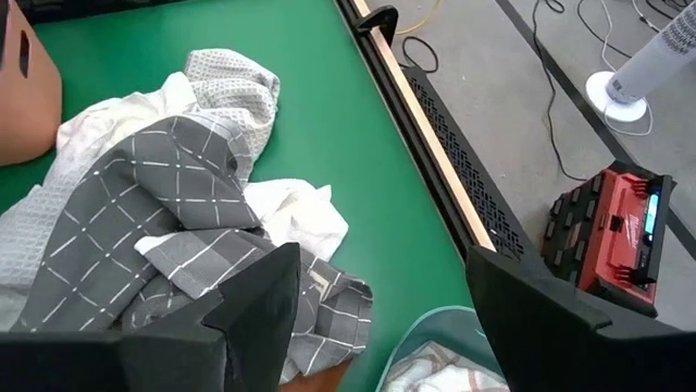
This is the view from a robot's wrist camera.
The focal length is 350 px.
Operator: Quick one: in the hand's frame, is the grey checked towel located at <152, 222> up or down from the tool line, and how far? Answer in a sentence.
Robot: In the gripper's frame, the vertical correction needed to align with the grey checked towel located at <152, 222> is 7.7 cm down.
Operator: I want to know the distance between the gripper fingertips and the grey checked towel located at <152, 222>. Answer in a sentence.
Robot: The Euclidean distance from the gripper fingertips to the grey checked towel located at <152, 222> is 28.4 cm.
